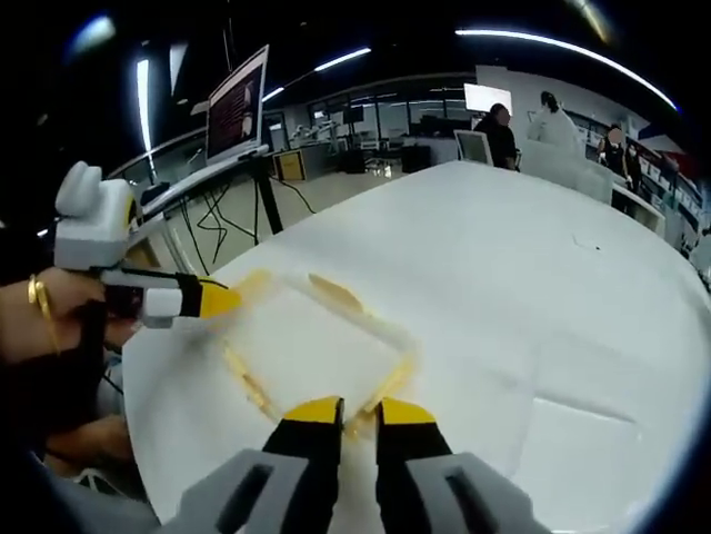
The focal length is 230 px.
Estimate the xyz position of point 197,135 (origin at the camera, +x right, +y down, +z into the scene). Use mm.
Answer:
(-3491, -3258, 3437)

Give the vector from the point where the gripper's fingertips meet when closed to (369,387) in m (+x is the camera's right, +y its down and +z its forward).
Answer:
(-0.003, 0.014, 0.018)

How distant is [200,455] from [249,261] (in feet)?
0.87

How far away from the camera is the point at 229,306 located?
0.681 feet

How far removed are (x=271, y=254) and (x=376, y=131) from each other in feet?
15.18

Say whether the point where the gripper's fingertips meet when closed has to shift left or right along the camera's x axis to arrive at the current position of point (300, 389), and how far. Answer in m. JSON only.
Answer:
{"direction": "left", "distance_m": 0.051}

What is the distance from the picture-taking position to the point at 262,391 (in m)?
0.15

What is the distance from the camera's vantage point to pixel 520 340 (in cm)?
15.1

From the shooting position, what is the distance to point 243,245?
1976mm

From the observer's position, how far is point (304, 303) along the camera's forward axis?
0.736ft

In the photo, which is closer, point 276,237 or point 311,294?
point 311,294

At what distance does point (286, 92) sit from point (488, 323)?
6.04 m

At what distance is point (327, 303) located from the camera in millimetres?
220

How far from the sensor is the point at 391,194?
0.48m

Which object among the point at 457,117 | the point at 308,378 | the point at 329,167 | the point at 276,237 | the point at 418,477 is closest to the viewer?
the point at 418,477

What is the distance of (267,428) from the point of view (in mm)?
126

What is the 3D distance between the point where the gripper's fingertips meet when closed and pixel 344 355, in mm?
47

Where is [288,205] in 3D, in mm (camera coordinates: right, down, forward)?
(-864, -993, 2748)

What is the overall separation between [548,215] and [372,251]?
392 mm

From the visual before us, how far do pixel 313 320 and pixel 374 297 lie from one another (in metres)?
0.06

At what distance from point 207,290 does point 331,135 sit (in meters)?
4.82

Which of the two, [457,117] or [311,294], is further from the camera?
[457,117]

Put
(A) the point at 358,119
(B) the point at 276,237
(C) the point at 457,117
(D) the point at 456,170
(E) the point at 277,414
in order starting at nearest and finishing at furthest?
(E) the point at 277,414
(B) the point at 276,237
(D) the point at 456,170
(C) the point at 457,117
(A) the point at 358,119

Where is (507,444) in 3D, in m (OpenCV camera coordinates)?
(0.090, 0.096, 0.094)

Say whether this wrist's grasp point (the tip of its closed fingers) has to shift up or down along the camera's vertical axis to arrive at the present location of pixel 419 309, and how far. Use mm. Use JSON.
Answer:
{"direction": "up", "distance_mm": 33}

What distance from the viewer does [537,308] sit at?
6.82 inches

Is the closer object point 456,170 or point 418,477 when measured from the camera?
point 418,477
